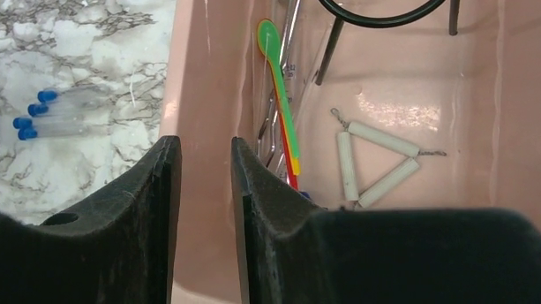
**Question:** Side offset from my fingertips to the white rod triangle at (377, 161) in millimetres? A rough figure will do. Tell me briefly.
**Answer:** Around 134 millimeters right.

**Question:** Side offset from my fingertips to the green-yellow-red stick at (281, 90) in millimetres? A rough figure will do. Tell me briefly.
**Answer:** Around 56 millimeters right.

